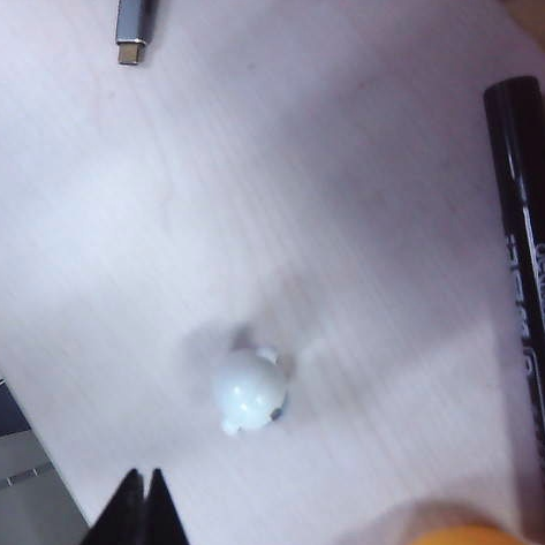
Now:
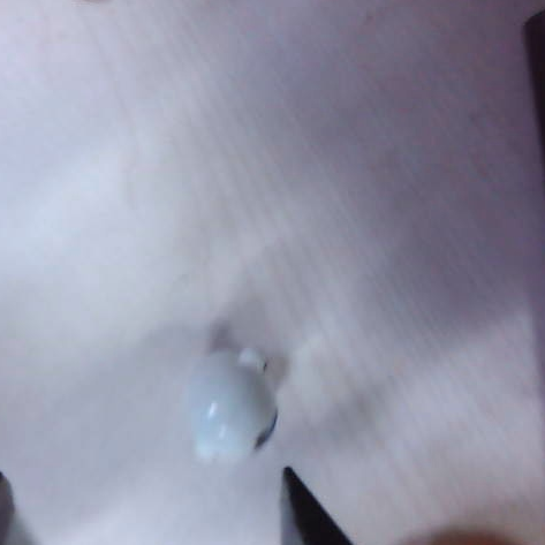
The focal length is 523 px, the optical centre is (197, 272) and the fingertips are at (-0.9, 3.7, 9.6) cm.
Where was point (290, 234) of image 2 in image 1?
[298, 257]
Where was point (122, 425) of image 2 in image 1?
[160, 411]
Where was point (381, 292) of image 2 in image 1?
[372, 304]
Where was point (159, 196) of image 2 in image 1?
[189, 225]
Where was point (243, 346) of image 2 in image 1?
[259, 345]
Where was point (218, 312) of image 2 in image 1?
[238, 319]
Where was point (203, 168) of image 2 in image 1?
[226, 203]
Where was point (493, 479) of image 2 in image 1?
[464, 458]
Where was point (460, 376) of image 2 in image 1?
[436, 373]
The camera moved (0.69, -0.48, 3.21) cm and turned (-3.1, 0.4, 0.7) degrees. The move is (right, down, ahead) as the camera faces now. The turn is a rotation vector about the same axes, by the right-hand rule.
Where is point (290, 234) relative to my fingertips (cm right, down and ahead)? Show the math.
Match in image 1: (298, 257)
Lens distortion: small
Corrected for the turn = (298, 257) rotated by (3.1, -0.4, -0.7) degrees = (294, 227)
Parallax in y = 227 − 234 = -7 px, too small to triangulate
Depth by eye ≈ 14.2 cm
Right of the camera = (x − centre x) × depth / focal length = (290 − 197) × 14.2 / 523 = 2.5 cm
Down from the camera = (y − centre y) × depth / focal length = (234 − 272) × 14.2 / 523 = -1.0 cm
From the fingertips = (right, down, depth) − fingertips = (2.5, -1.0, 14.2) − (-0.9, 3.7, 9.6) = (3.4, -4.7, 4.6) cm
If I closed now, would that point be between the fingertips? no
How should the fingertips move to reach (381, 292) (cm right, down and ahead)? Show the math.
Match in image 1: (372, 304)
Lens distortion: small
Corrected for the turn = (372, 304) rotated by (3.1, -0.4, -0.7) degrees = (368, 274)
Parallax in y = 274 − 292 = -18 px
Pixels from centre = 274 − 272 = 2 px
Depth = (focal length × move down − pixels from centre × move ahead) / parallax = (523 × (-0.48) − 2 × 3.21) / (-18) = (-251.04 − 6.42) / (-18) = -257.46 / (-18) = 14.3 cm
Right of the camera = (x − centre x) × depth / focal length = (381 − 197) × 14.3 / 523 = 5.0 cm
Down from the camera = (y − centre y) × depth / focal length = (292 − 272) × 14.3 / 523 = 0.5 cm
From the fingertips = (right, down, depth) − fingertips = (5.0, 0.5, 14.3) − (-0.9, 3.7, 9.6) = (5.9, -3.2, 4.7) cm
If I closed now, would that point be between the fingertips? no
